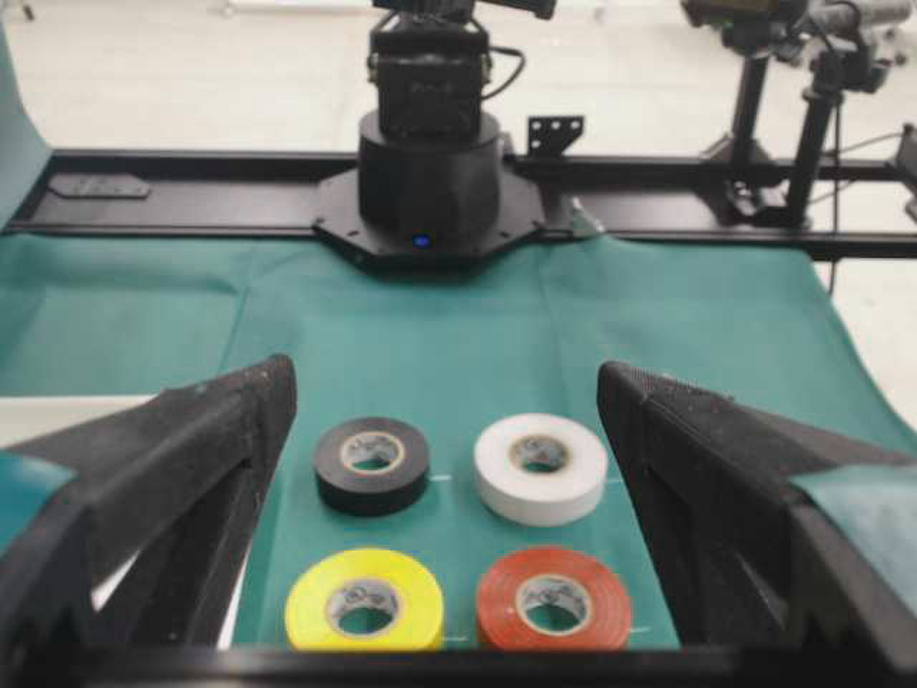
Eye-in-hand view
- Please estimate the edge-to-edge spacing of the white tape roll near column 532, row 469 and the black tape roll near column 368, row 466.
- 2.7 centimeters
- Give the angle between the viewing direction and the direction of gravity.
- 57°
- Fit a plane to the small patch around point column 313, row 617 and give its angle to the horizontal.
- 7°
